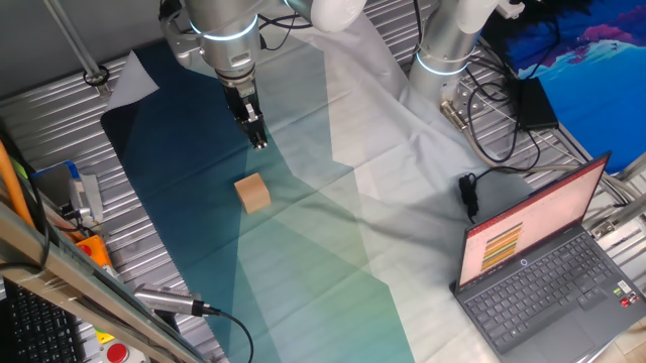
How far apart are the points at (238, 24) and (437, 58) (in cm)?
53.6
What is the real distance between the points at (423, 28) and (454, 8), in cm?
13.0
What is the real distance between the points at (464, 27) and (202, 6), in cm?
56.3
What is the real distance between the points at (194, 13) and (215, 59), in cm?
8.8
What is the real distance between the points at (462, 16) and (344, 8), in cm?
38.9
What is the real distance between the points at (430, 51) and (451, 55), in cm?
4.7
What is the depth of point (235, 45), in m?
0.700
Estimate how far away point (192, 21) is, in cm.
67.5
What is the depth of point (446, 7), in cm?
93.4
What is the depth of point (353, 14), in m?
0.657
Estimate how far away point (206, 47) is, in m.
0.708
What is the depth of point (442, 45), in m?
1.009
